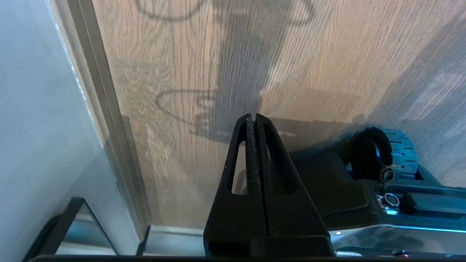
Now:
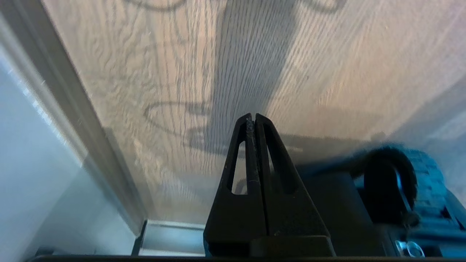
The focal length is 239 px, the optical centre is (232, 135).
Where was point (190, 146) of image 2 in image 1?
[197, 134]
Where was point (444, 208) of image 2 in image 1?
[417, 171]
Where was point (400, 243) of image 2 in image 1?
[379, 195]
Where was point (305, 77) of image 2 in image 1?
[291, 62]
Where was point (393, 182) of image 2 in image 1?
[374, 154]
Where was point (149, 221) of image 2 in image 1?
[152, 226]
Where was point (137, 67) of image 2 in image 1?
[157, 55]
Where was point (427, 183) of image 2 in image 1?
[400, 151]
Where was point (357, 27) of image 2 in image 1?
[327, 17]
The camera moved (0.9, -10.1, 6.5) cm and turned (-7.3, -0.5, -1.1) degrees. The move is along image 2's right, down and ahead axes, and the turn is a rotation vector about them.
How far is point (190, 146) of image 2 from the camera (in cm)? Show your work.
Match in image 1: (197, 134)
Lens distortion: small
With the camera's turn undone = (197, 134) rotated by (7.3, 0.5, 1.1) degrees = (199, 103)
Disparity in y = 103 - 146 = -43 px
Pixels from centre = 103 - 135 = -32 px
Depth = (focal length * move down - pixels from centre * move ahead) / disparity = (239 * (-10.1) - (-32) * 6.5) / (-43) = (-2413.9 - (-208)) / (-43) = -2205.9 / (-43) = 51.3 cm
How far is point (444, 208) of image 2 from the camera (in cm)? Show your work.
Match in image 1: (417, 171)
Lens distortion: small
With the camera's turn undone = (417, 171) rotated by (7.3, 0.5, 1.1) degrees = (418, 144)
Disparity in y = 144 - 208 = -64 px
Pixels from centre = 144 - 135 = 9 px
Depth = (focal length * move down - pixels from centre * move ahead) / disparity = (239 * (-10.1) - 9 * 6.5) / (-64) = (-2413.9 - 58.5) / (-64) = -2472.4 / (-64) = 38.6 cm
